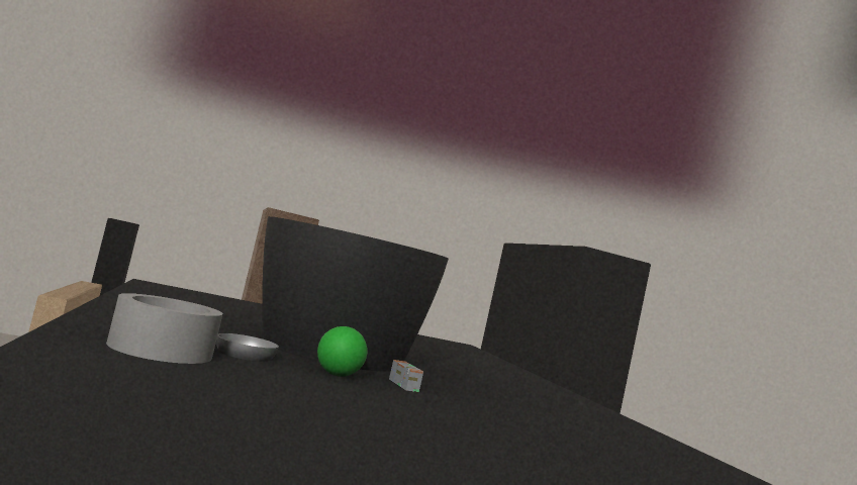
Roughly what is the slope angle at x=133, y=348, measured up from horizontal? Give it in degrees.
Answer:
Roughly 90°.
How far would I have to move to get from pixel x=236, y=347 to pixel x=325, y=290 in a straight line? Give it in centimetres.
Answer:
Roughly 13.0 cm.
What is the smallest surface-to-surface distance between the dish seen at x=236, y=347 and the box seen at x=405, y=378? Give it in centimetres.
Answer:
Roughly 13.9 cm.
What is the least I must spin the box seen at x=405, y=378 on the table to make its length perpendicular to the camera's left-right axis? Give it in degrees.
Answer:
Roughly 26°.
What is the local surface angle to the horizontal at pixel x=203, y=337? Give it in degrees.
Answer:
Roughly 90°.
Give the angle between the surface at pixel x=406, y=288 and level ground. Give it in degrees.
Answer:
Roughly 80°.
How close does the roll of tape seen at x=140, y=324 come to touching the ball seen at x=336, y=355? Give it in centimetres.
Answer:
Roughly 11.2 cm.
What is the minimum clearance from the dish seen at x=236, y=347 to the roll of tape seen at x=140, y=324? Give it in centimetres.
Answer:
Roughly 1.8 cm.
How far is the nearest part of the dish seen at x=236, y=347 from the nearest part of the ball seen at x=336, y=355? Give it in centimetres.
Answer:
Roughly 4.6 cm.
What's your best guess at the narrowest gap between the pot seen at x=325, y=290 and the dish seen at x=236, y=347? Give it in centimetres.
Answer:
Roughly 4.3 cm.
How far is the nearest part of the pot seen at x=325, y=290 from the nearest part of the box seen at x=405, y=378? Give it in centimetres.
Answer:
Roughly 3.8 cm.
